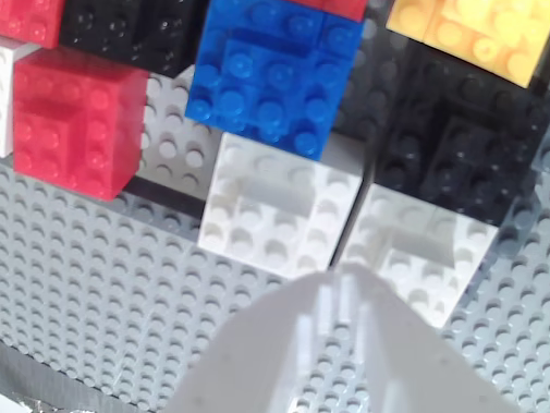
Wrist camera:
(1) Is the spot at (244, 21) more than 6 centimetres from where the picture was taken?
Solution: Yep.
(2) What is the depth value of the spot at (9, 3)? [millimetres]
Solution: About 117 millimetres.
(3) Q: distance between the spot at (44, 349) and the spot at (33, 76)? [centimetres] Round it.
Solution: About 13 centimetres.
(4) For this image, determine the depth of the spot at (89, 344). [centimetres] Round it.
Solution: About 20 centimetres.
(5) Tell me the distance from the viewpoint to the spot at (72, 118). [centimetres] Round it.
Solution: About 13 centimetres.
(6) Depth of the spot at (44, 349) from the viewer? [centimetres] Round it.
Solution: About 22 centimetres.
